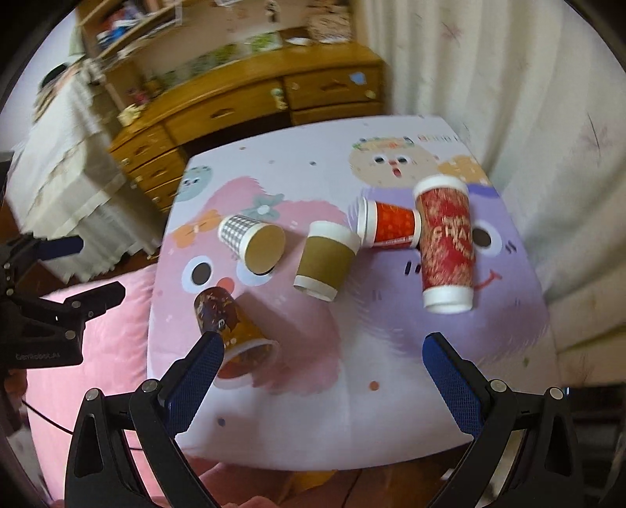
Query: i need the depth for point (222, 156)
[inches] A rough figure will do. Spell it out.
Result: twenty inches
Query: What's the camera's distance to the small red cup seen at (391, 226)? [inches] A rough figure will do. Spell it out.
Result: twelve inches
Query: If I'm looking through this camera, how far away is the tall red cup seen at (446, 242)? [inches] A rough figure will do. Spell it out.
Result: ten inches
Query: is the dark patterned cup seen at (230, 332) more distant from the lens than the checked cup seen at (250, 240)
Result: no
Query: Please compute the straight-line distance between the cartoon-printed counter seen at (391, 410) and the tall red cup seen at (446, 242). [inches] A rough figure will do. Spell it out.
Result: nine inches
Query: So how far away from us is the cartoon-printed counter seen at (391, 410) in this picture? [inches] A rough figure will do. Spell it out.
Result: ten inches
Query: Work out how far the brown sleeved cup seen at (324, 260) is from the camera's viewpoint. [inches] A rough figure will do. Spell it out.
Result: eleven inches
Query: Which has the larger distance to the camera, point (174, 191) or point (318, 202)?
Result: point (174, 191)
